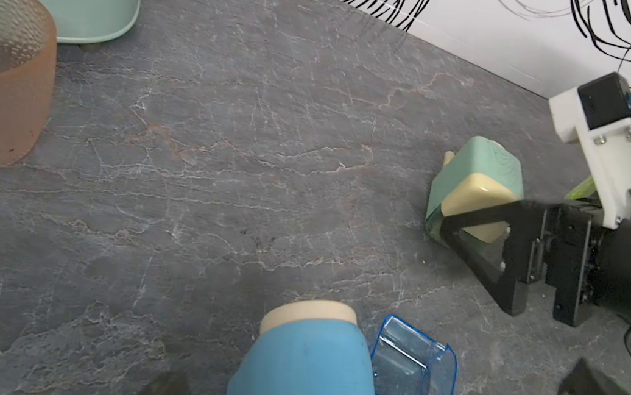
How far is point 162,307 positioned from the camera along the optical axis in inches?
10.18

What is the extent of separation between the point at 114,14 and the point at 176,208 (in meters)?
0.142

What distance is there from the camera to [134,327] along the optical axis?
249 millimetres

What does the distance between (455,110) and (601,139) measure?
26.6cm

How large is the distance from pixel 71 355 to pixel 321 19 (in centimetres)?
38.9

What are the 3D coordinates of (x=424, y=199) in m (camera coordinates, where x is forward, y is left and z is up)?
(0.385, -0.107, -0.001)

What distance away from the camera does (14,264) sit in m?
0.245

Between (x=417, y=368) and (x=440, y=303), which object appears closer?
(x=417, y=368)

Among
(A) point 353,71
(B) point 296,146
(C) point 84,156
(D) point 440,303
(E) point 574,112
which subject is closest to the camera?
(E) point 574,112

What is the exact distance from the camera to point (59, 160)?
0.923ft

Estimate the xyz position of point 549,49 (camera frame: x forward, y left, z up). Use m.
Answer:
(0.591, -0.377, 0.223)

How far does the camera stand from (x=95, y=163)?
0.289m

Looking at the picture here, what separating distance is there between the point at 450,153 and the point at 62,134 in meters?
0.340

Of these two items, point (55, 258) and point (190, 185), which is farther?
point (190, 185)

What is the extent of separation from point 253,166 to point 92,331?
14.4 cm

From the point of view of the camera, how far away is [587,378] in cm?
8.3

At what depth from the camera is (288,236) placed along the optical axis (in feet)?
1.022

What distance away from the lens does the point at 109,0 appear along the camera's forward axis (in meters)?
0.299

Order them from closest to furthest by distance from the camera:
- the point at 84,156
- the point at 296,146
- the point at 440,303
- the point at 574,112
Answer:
the point at 574,112 → the point at 84,156 → the point at 440,303 → the point at 296,146

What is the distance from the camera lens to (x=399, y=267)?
33.4 cm

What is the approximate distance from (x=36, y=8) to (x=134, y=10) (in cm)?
11.0

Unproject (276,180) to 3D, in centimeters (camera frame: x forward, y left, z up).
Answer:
(33.4, 2.8, 1.4)

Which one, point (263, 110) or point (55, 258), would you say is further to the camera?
point (263, 110)
